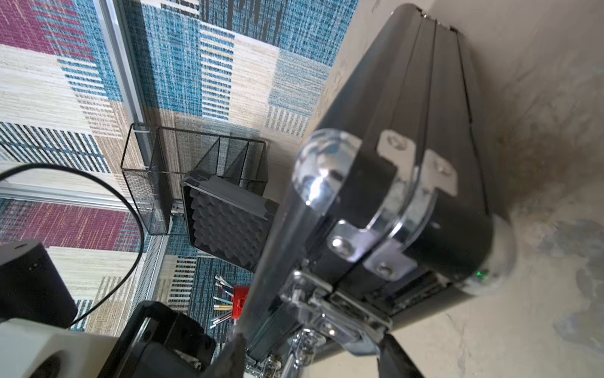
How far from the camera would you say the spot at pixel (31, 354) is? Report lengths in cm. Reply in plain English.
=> Looking through the camera, the spot at pixel (31, 354) is about 9.5 centimeters away.
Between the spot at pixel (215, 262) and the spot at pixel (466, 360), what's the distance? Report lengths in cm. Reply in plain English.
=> The estimated distance from the spot at pixel (466, 360) to the spot at pixel (215, 262) is 87.1 centimeters.
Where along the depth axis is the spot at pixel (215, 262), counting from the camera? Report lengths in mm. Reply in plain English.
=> The range from the camera to the spot at pixel (215, 262) is 911 millimeters.
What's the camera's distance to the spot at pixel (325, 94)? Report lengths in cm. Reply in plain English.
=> From where the picture was taken, the spot at pixel (325, 94) is about 53.4 centimeters away.
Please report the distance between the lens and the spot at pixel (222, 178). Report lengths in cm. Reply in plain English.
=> The camera is separated from the spot at pixel (222, 178) by 54.8 centimeters.
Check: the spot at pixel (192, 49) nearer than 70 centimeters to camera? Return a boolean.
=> true
